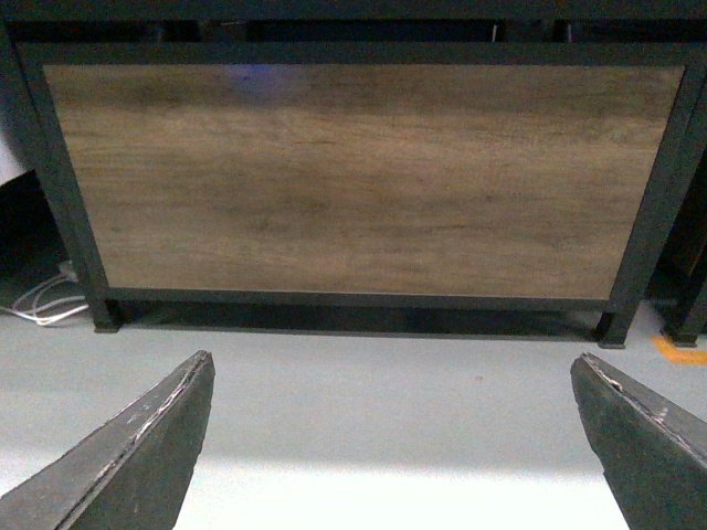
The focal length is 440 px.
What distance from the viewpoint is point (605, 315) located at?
34.87 inches

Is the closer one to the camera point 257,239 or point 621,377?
point 621,377

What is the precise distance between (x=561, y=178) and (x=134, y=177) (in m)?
0.719

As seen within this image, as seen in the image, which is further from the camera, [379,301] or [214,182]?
[379,301]

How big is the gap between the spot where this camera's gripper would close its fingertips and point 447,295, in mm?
767

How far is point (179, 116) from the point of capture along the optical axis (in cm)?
69.0

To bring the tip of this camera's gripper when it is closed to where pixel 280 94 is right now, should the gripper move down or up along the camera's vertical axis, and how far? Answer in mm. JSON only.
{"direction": "up", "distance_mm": 291}

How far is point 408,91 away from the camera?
0.655 meters

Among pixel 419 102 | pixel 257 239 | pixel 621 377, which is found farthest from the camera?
pixel 257 239

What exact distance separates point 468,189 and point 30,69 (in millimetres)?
713

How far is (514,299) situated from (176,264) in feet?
2.145

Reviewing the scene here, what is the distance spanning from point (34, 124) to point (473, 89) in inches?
27.59

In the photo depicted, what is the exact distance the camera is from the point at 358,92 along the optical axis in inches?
25.96

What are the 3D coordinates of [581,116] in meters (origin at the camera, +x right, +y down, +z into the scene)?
(0.348, -0.236, 0.667)

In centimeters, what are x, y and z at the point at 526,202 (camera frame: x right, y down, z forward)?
(29.2, -11.5, 74.2)

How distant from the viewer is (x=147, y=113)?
0.691 meters

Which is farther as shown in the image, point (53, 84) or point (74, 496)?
point (53, 84)

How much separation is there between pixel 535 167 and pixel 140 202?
2.217ft

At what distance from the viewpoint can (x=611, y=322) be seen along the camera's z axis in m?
0.875

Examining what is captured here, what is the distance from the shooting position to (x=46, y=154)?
73.6 centimetres

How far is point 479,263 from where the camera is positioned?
0.808 meters

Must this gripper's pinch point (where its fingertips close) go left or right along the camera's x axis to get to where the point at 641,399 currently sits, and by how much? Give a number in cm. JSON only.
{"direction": "right", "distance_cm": 4.5}

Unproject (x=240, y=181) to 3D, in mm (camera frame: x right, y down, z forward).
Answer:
(-192, -150, 744)

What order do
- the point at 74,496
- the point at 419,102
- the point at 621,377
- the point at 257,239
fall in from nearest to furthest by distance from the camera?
1. the point at 74,496
2. the point at 621,377
3. the point at 419,102
4. the point at 257,239

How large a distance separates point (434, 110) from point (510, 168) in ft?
0.520

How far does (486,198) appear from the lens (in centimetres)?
74.0

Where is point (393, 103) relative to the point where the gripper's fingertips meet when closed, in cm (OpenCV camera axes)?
(5.3, -27.6, 56.5)
